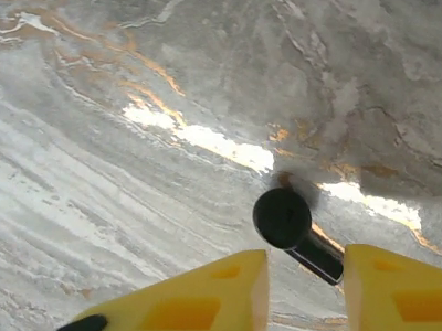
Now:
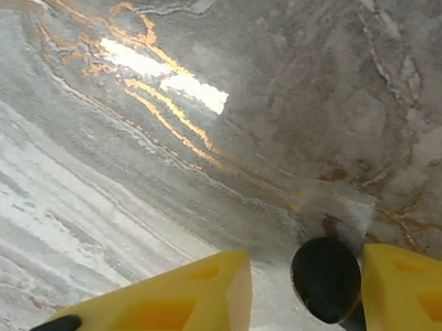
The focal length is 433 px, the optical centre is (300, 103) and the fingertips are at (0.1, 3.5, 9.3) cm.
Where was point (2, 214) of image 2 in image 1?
[35, 210]
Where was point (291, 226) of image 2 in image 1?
[255, 185]
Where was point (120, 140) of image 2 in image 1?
[118, 131]
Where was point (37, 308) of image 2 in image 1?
[66, 295]
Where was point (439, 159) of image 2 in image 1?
[353, 109]
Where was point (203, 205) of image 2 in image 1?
[186, 177]
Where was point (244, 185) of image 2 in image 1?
[214, 155]
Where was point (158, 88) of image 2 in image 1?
[141, 84]
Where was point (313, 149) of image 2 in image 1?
[259, 115]
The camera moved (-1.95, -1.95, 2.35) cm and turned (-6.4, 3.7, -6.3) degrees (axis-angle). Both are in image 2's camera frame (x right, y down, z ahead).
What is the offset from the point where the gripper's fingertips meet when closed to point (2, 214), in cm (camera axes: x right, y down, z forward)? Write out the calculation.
Match in image 1: (35, 210)
Lens distortion: small
With the camera's turn undone = (35, 210) rotated by (6.4, -3.7, 6.3) degrees = (-8, 132)
Shift in y = 132 - 214 = -82 px
Pixels from centre = 132 - 103 = 29 px
Depth = (focal length * move down - pixels from centre * move ahead) / shift = (433 * (-1.95) - 29 * 2.35) / (-82) = (-844.35 - 68.15) / (-82) = -912.5 / (-82) = 11.1 cm
Right of the camera = (x - centre x) * depth / focal length = (2 - 300) * 11.1 / 433 = -7.6 cm
Down from the camera = (y - centre y) * depth / focal length = (214 - 103) * 11.1 / 433 = 2.8 cm
Offset = (right, down, depth) - fingertips = (-7.6, 2.8, 11.1) - (0.1, 3.5, 9.3) = (-7.7, -0.7, 1.8) cm
Is that point where the fingertips would close? no
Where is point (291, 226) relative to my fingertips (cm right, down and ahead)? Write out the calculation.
Match in image 1: (255, 185)
Lens distortion: small
With the camera's turn undone = (255, 185) rotated by (6.4, -3.7, 6.3) degrees = (221, 129)
Shift in y = 129 - 226 = -97 px
Pixels from centre = 129 - 103 = 26 px
Depth = (focal length * move down - pixels from centre * move ahead) / shift = (433 * (-1.95) - 26 * 2.35) / (-97) = (-844.35 - 61.1) / (-97) = -905.45 / (-97) = 9.3 cm
Right of the camera = (x - centre x) * depth / focal length = (291 - 300) * 9.3 / 433 = -0.2 cm
Down from the camera = (y - centre y) * depth / focal length = (226 - 103) * 9.3 / 433 = 2.6 cm
Offset = (right, down, depth) - fingertips = (-0.2, 2.6, 9.3) - (0.1, 3.5, 9.3) = (-0.3, -0.9, 0.0) cm
Is that point where the fingertips would close? yes
